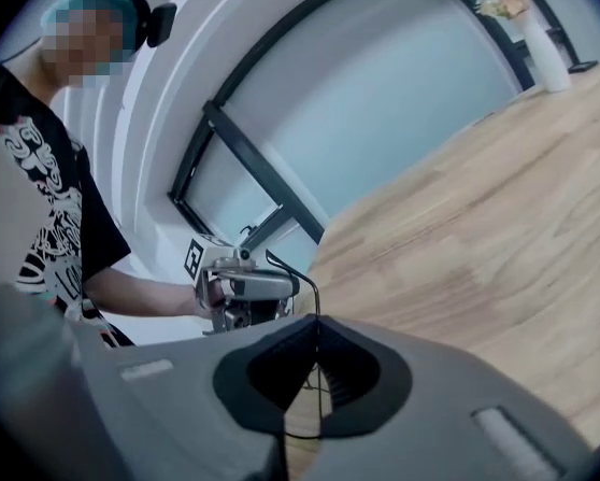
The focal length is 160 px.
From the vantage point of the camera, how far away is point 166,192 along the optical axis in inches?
52.33

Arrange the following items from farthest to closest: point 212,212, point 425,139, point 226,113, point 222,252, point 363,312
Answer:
point 212,212 → point 226,113 → point 425,139 → point 222,252 → point 363,312

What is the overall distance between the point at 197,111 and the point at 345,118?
1013 millimetres

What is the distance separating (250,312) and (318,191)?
93.6 cm

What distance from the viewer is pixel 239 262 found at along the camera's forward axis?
0.859 feet

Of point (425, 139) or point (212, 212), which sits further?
point (212, 212)

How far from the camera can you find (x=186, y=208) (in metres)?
1.412

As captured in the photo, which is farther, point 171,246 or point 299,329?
point 171,246

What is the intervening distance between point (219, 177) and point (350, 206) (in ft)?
3.574

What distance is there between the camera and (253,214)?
50.37 inches

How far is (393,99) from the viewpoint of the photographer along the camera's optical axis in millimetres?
631

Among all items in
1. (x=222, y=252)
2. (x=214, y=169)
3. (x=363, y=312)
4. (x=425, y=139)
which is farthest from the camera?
(x=214, y=169)

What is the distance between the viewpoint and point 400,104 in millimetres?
630

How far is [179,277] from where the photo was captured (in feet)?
3.741

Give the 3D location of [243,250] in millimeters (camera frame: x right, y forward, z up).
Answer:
(-97, 274, -17)

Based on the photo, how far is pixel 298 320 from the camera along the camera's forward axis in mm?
102

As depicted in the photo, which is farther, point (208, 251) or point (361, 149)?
point (361, 149)

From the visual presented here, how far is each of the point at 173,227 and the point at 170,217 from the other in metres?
0.106

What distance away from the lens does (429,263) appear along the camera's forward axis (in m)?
0.156

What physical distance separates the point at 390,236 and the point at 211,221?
1577 millimetres

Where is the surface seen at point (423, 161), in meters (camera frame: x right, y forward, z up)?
(0.390, 0.403, 0.251)

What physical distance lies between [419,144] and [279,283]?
1.046 meters

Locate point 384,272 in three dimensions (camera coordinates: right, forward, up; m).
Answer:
(0.115, 0.204, -0.045)
